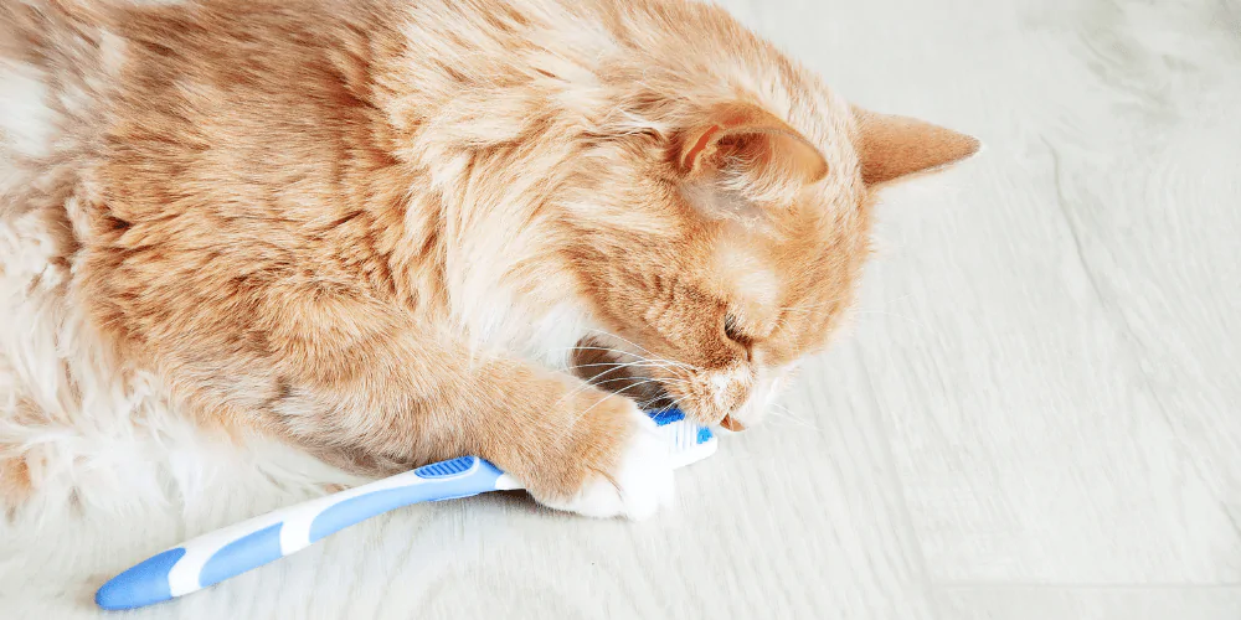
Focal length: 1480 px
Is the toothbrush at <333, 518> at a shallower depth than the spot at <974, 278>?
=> Yep
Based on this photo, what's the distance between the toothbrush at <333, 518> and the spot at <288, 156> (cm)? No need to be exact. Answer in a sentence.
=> The distance from the toothbrush at <333, 518> to the spot at <288, 156> is 11 cm.
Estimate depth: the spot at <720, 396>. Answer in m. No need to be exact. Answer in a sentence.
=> The depth of the spot at <720, 396> is 0.48 m.
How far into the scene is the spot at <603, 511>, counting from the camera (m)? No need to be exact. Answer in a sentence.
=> From the viewpoint of this photo, the spot at <603, 511> is 0.46 m away.
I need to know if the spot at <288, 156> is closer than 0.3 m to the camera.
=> Nope
